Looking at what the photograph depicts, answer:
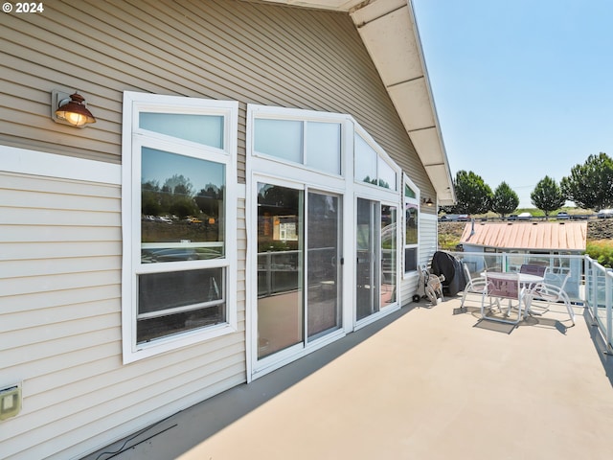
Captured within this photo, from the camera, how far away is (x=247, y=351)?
2.98 metres

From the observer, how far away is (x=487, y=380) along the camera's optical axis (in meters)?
3.05

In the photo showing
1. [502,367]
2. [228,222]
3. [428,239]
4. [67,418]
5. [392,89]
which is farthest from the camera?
[428,239]

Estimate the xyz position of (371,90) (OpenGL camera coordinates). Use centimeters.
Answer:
(111, 239, -525)

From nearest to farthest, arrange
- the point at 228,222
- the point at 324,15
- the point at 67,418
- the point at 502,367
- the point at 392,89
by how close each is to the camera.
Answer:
the point at 67,418 < the point at 228,222 < the point at 502,367 < the point at 324,15 < the point at 392,89

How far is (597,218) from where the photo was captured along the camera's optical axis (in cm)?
2786

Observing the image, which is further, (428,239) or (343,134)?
(428,239)

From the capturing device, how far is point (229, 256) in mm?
2834

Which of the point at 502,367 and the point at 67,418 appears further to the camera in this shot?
the point at 502,367

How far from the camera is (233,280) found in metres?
2.86

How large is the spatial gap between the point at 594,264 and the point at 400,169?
3.49 m

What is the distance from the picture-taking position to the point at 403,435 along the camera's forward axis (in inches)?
87.5

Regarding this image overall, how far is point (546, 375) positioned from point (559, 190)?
147 feet

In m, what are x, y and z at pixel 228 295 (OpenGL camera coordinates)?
(-0.72, -0.61, -2.84)

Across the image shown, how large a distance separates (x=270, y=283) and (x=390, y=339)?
2.04 m

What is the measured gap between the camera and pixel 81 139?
2.03m

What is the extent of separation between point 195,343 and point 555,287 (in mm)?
6448

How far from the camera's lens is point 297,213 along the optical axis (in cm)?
358

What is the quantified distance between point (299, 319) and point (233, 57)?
2881mm

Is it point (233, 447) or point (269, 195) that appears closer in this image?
point (233, 447)

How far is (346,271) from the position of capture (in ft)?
14.0

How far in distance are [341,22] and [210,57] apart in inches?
103

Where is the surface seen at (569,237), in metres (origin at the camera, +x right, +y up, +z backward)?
(14.21, -0.39, -16.55)
